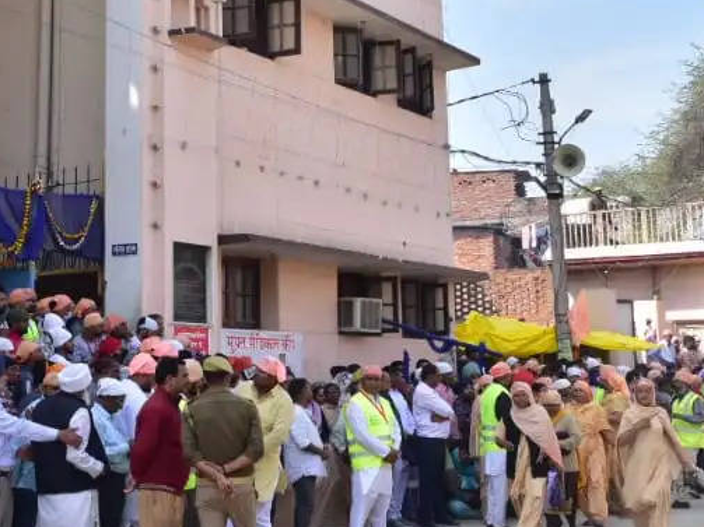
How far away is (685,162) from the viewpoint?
4070 centimetres

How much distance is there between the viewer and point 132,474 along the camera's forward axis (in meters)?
8.87

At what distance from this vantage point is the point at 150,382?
33.5 feet

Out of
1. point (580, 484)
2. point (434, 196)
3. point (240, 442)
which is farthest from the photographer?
point (434, 196)

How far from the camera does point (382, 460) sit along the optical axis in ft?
39.5

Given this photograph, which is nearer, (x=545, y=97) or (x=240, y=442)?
(x=240, y=442)

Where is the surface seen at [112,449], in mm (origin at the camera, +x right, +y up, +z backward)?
(-1872, -1463, -9686)

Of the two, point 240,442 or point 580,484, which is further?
point 580,484

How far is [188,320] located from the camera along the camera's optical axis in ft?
51.8

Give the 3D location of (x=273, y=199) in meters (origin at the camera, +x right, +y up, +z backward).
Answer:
(-1.14, 0.94, -18.11)

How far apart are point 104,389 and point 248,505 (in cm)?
178

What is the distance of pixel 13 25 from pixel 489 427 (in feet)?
27.0

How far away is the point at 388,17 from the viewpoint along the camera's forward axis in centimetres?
2077

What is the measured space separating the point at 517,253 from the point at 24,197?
25085mm

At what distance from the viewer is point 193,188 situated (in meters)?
15.8

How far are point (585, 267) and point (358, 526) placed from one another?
24.4 metres

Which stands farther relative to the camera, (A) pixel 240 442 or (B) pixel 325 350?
(B) pixel 325 350

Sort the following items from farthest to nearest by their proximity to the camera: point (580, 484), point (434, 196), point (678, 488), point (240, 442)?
point (434, 196), point (678, 488), point (580, 484), point (240, 442)

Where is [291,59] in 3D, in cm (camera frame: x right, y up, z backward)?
(-91, 313, -1893)

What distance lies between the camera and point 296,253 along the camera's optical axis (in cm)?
1795

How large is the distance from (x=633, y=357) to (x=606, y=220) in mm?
6681

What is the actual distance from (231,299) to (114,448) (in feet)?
26.7

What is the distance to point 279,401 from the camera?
11.4 meters
